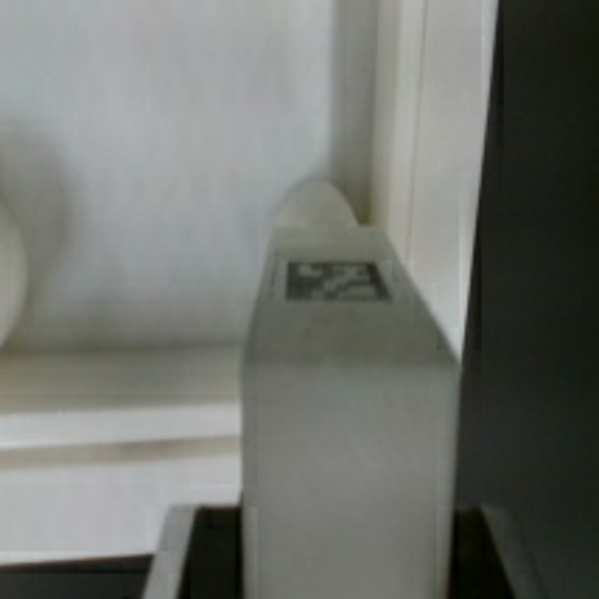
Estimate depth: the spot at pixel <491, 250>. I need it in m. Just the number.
0.167

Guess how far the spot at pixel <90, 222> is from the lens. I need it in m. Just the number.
0.150

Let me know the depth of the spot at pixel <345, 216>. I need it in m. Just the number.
0.145

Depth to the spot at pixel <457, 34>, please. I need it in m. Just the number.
0.123

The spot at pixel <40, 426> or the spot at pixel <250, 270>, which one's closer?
spot at pixel <40, 426>

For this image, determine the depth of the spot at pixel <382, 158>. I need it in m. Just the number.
0.138

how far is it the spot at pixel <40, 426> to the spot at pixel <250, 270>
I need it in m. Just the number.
0.070

